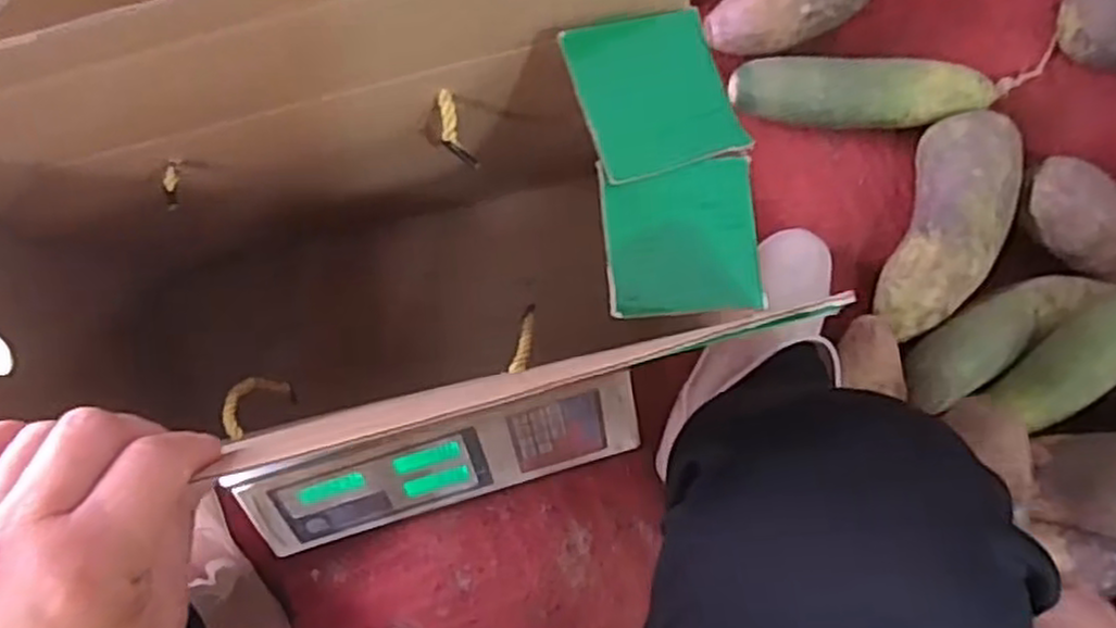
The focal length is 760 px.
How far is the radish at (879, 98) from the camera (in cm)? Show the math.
Endpoints: (728, 92), (999, 97)
True size ≈ 23.1 cm
Size in the image = √((999 − 728)² + (97 − 92)²) = 271 px
Depth = focal length × true size ÷ size in the image = 760 × 23.1 ÷ 271 = 64.8 cm
